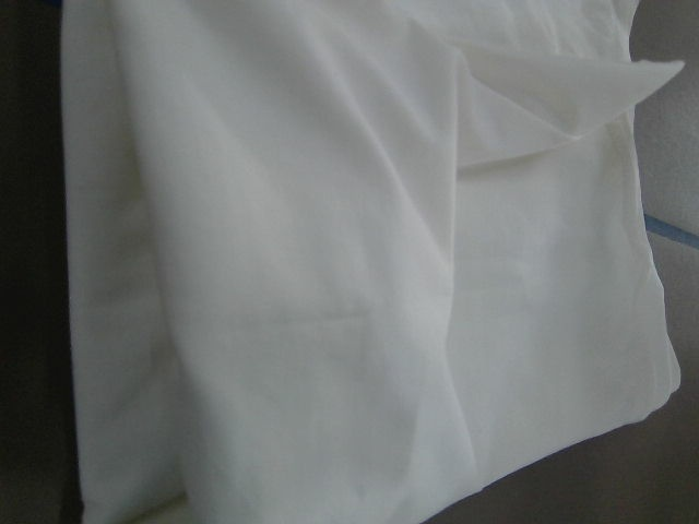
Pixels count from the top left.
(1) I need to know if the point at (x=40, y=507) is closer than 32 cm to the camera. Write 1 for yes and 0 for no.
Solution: 1
